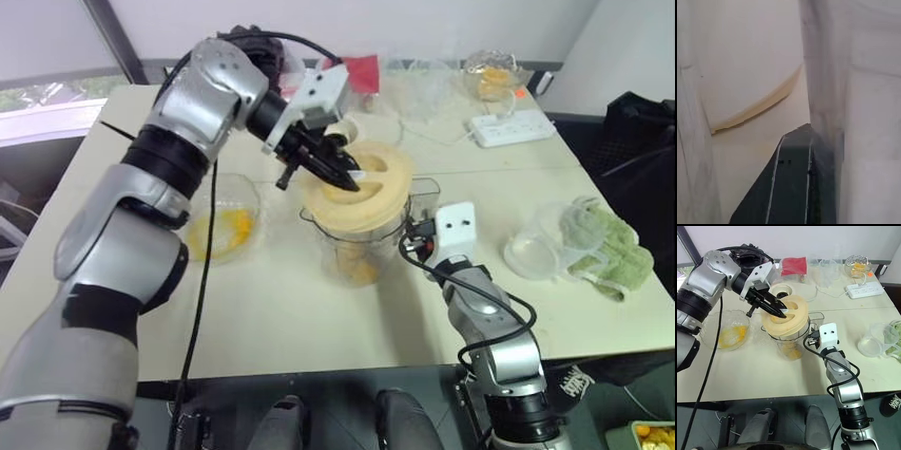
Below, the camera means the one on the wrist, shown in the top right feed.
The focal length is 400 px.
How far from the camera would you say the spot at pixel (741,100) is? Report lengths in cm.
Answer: 23.1
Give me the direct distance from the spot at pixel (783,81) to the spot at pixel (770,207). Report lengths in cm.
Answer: 19.2
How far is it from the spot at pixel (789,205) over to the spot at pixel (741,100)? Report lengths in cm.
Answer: 16.9
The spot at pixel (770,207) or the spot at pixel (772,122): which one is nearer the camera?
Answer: spot at pixel (770,207)
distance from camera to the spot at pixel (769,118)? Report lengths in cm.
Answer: 24.6
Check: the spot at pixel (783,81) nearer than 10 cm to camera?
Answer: no
